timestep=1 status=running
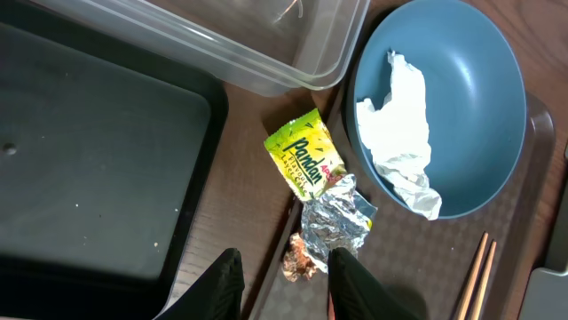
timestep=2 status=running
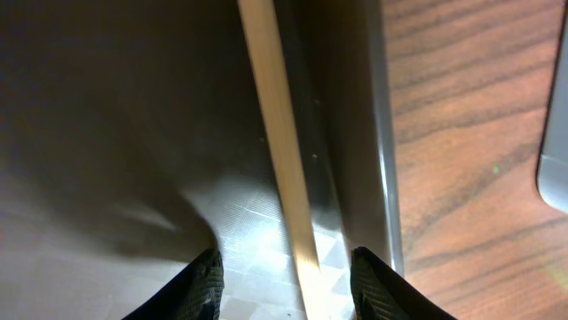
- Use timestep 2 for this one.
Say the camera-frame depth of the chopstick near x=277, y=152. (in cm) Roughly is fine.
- About 9cm
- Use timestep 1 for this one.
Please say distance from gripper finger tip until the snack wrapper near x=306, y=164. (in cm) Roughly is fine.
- About 16cm
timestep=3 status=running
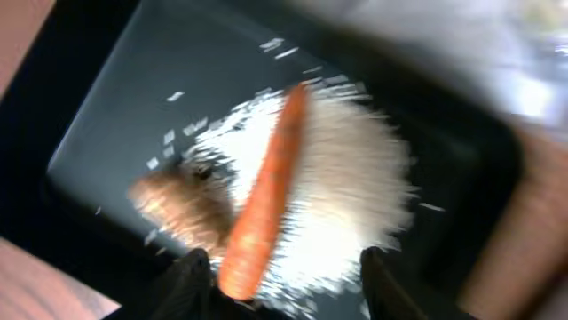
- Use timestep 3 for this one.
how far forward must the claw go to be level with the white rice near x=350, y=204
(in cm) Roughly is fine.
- About 9cm
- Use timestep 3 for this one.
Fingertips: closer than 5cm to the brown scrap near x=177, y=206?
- No
